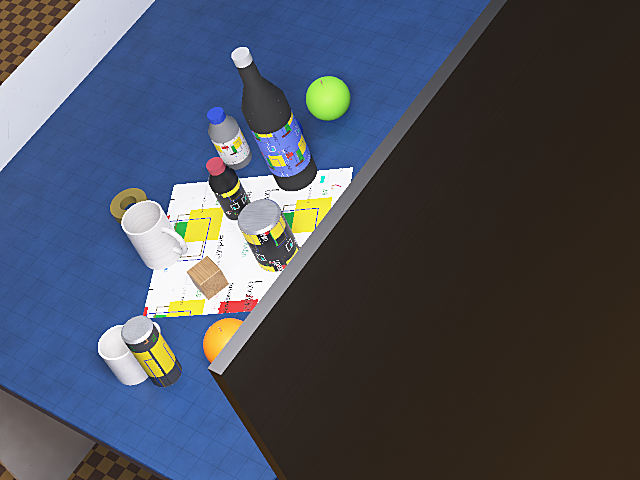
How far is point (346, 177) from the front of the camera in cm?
243.5

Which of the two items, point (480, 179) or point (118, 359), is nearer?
point (480, 179)

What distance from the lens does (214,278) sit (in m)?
2.333

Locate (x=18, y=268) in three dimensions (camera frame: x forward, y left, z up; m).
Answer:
(2.530, 0.538, -0.051)

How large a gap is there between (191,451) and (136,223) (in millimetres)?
446

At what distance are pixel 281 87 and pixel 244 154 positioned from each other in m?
0.185

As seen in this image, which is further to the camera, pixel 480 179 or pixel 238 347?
pixel 480 179

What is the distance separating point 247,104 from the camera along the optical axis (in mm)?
2308

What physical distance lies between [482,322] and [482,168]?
25.3cm

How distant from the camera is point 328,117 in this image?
2.496m

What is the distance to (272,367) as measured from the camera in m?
1.605

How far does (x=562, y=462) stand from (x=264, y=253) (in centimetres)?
61.8

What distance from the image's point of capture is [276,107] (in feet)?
7.577

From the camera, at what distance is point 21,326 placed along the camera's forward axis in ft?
8.009

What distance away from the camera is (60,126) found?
8.973 ft

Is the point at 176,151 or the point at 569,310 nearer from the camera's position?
the point at 569,310

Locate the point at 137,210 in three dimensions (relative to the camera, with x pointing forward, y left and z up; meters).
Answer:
(2.410, 0.310, 0.050)
